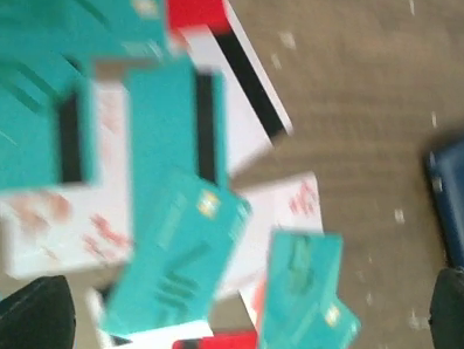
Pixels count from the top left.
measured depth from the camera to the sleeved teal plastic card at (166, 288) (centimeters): 23.3
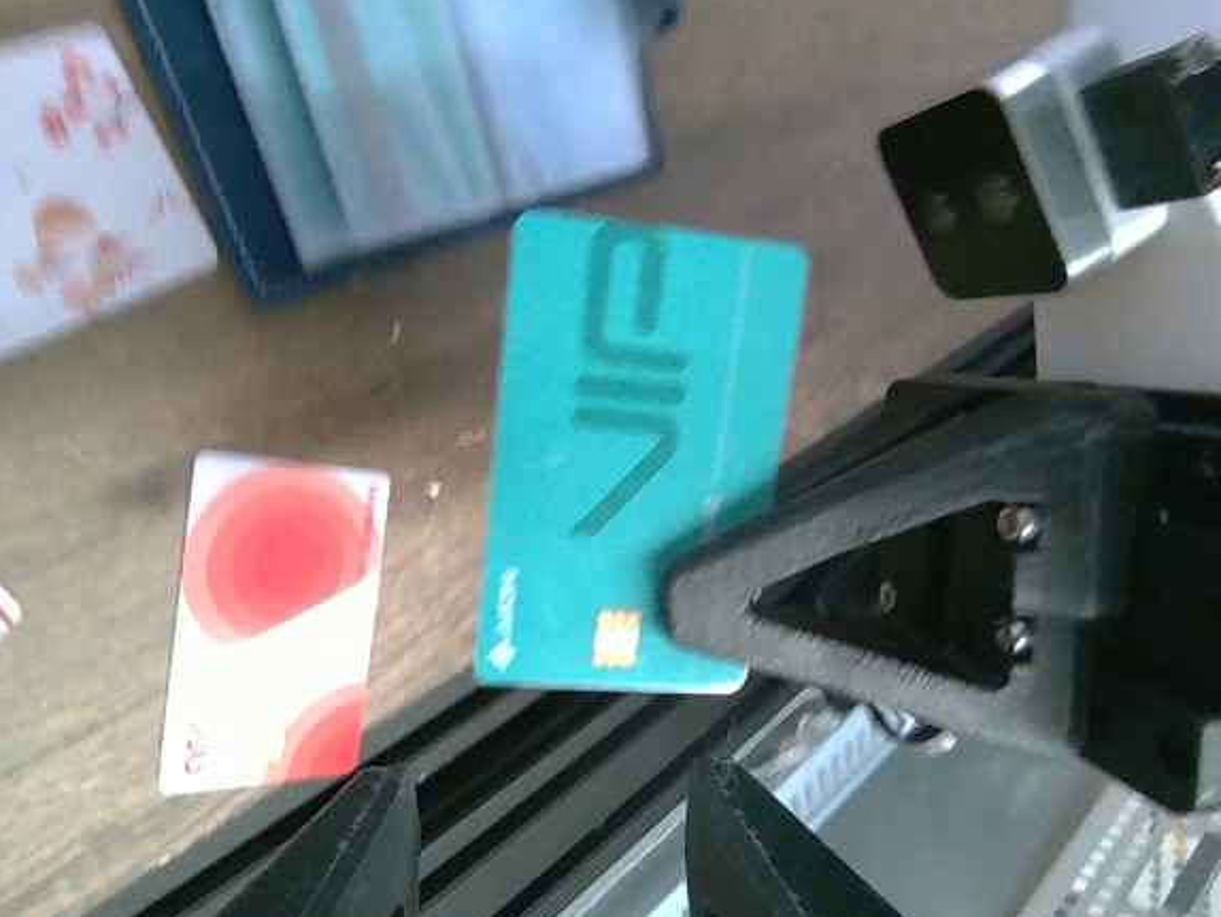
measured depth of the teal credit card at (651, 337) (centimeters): 15.0
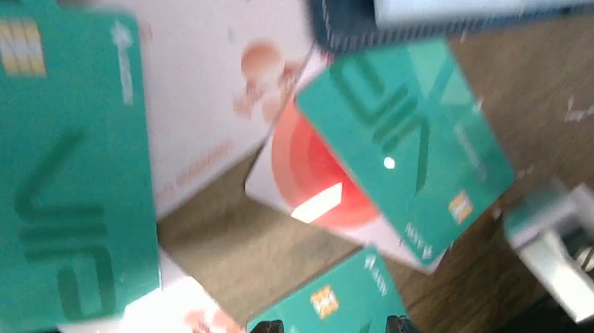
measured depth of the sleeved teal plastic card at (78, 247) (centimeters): 11.1
